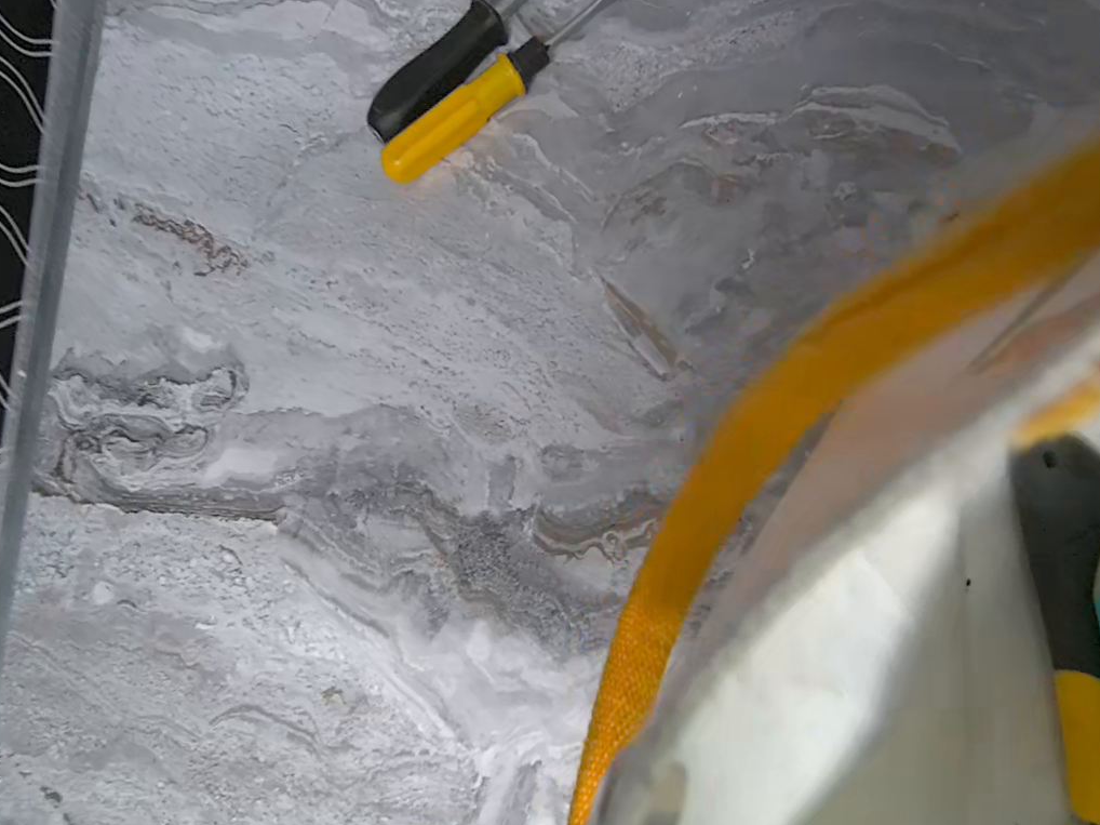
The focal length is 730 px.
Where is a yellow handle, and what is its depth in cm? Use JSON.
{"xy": [467, 108], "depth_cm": 33.4}
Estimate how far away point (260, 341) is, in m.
0.346
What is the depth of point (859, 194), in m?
0.308
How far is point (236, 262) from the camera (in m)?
0.358
